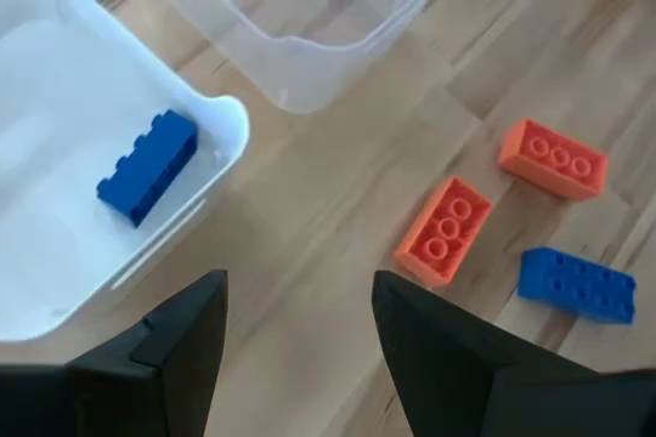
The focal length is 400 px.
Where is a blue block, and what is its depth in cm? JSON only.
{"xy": [147, 166], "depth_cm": 21.3}
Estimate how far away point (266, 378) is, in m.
0.226
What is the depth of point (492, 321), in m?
0.252
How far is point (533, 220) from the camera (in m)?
0.274
